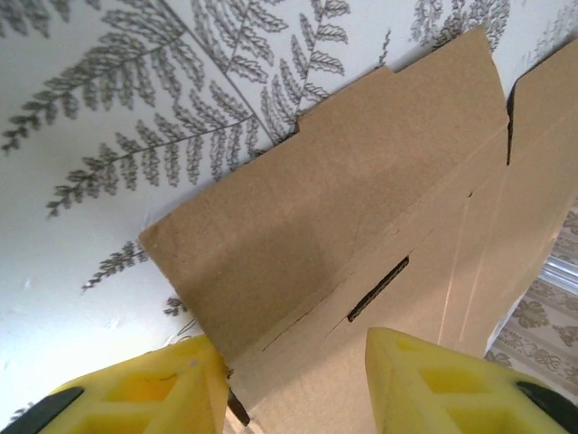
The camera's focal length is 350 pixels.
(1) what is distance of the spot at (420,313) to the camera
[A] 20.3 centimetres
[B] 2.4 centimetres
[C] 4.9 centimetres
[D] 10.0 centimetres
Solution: A
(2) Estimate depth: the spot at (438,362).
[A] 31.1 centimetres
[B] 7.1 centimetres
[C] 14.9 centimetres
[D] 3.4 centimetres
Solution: B
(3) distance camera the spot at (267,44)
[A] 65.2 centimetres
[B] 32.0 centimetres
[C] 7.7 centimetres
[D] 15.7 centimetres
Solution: C
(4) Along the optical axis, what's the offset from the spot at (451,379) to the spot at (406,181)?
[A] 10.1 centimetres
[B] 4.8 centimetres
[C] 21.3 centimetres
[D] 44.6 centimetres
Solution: B
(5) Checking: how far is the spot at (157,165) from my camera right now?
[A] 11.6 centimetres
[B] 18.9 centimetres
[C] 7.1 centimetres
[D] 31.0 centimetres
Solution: C
